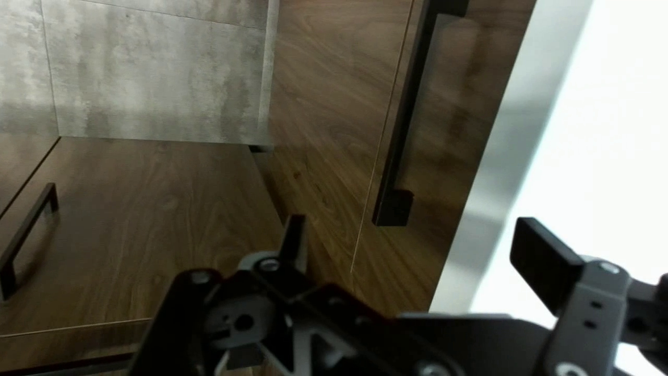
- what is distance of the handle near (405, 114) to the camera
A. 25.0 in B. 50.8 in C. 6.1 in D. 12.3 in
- D
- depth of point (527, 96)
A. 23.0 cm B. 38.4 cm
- A
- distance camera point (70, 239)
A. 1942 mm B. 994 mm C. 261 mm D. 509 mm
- D
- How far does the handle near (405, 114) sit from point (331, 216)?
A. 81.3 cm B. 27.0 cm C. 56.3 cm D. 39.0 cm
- B
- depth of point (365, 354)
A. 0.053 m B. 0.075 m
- B
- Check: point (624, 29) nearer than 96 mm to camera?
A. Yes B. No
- B
